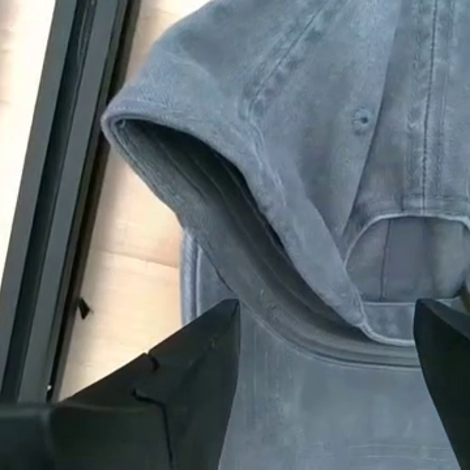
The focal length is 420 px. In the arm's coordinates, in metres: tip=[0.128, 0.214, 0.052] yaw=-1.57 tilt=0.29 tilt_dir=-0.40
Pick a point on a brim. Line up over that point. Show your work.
Brim: pixel (330, 413)
Spot straight below the gripper: (313, 298)
Gap right in the image ~ 0.011 m
Gap up in the image ~ -0.049 m
Image right, in the arm's axes = (cos(yaw), sin(yaw)) = (cos(-1.57), sin(-1.57)) = (0.001, -1.000)
Image up, in the arm's axes = (-sin(yaw), cos(yaw)) = (1.000, 0.001)
Move = gap right * image right + gap up * image up = 0.011 * (0.001, -1.000) + (-0.049) * (1.000, 0.001) = (-0.049, -0.011) m
New position = tip + move = (0.128, 0.214) + (-0.049, -0.011) = (0.079, 0.203) m
Length of the move = sqrt((-0.049)**2 + (-0.011)**2) = 0.050 m
Lined up before moving (within 0.02 m)? 0.050 >= 0.02, so no
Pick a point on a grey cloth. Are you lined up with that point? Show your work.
Grey cloth: pixel (389, 148)
Spot straight below the gripper: (313, 298)
Gap right in the image ~ 0.032 m
Gap up in the image ~ 0.049 m
Image right, in the arm's axes = (cos(yaw), sin(yaw)) = (cos(-1.57), sin(-1.57)) = (0.001, -1.000)
Image up, in the arm's axes = (-sin(yaw), cos(yaw)) = (1.000, 0.001)
Move = gap right * image right + gap up * image up = 0.032 * (0.001, -1.000) + 0.049 * (1.000, 0.001) = (0.049, -0.032) m
New position = tip + move = (0.128, 0.214) + (0.049, -0.032) = (0.177, 0.182) m
Length of the move = sqrt(0.049**2 + (-0.032)**2) = 0.059 m
Lined up (within 0.02 m)? 0.059 >= 0.02, so no
